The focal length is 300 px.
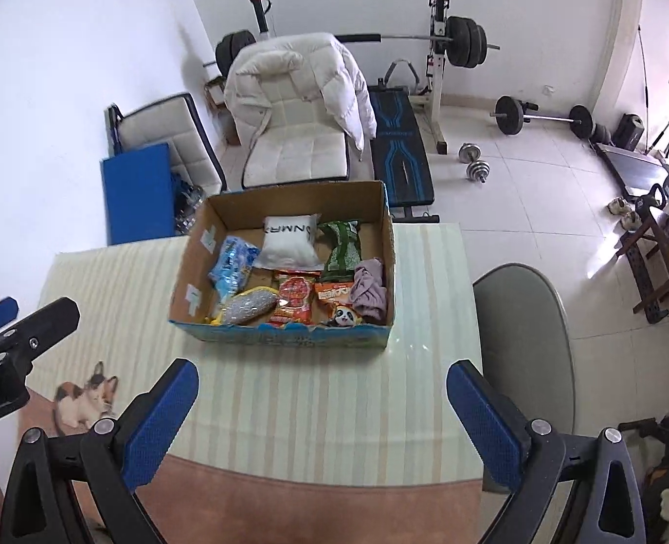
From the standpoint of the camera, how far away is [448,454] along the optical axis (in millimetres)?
376

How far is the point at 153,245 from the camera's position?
0.63 metres

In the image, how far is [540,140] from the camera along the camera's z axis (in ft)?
5.52

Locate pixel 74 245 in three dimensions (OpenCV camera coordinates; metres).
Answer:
(-0.922, -0.098, 0.767)

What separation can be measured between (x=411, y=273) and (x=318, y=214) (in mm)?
202

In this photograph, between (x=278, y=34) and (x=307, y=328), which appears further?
(x=278, y=34)

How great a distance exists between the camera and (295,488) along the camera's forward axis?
14.73 inches

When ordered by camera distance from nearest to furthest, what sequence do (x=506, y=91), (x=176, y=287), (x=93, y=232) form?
(x=176, y=287), (x=93, y=232), (x=506, y=91)

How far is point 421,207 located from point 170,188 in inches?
45.84

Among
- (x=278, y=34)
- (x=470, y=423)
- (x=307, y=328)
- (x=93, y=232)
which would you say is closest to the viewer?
(x=470, y=423)

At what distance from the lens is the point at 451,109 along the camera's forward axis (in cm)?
188.7

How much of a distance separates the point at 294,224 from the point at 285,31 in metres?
1.75

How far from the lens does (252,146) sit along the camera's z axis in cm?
124.4

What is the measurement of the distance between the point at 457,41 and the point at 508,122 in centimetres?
76.2

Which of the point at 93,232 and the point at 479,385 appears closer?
the point at 479,385

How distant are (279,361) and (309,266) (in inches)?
6.62

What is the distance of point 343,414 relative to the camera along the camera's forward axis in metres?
0.43

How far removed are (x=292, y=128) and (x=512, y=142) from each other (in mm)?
1502

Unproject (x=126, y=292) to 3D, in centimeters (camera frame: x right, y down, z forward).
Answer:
(-48.5, 4.8, 57.9)

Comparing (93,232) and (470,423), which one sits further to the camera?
(93,232)

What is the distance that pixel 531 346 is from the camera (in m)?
0.36

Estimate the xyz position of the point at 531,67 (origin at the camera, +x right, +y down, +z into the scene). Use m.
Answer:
(1.469, -1.490, 1.457)

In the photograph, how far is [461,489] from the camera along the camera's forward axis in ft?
1.13
